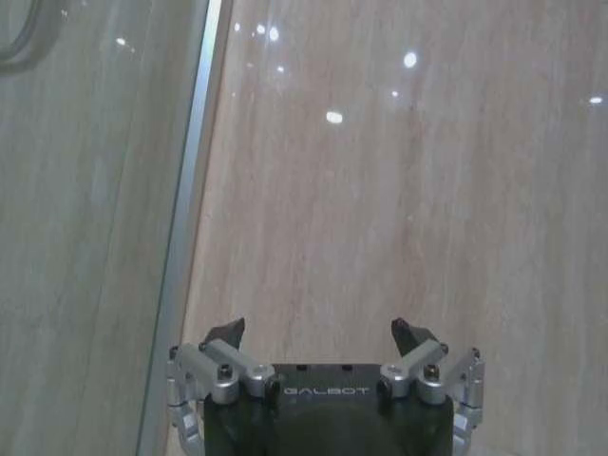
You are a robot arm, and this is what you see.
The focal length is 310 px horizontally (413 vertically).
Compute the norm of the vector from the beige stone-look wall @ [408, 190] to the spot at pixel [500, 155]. around 6.4 in
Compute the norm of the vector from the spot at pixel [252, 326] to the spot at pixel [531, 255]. around 18.7 in
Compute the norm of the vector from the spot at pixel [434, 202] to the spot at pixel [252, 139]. around 12.7 in
